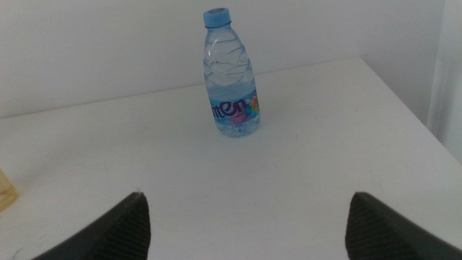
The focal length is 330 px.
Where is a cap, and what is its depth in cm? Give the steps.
Position in the image: (217, 18)
Endpoints: (203, 20), (229, 15)
Apparent span = √((229 - 203)² + (20 - 15)²) = 26 px
Actual span ≈ 3.1 cm
Distance from the camera = focal length · actual span / apparent span = 330 · 3.1 / 26 = 39.3 cm
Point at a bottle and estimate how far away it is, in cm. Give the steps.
Position in the image: (228, 73)
Endpoints: (204, 77), (251, 67)
Apparent span = √((251 - 204)² + (77 - 67)²) = 48 px
Actual span ≈ 6.2 cm
Distance from the camera = focal length · actual span / apparent span = 330 · 6.2 / 48 = 42.6 cm
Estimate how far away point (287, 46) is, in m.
0.62
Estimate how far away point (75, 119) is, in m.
0.61
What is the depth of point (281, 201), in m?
0.34
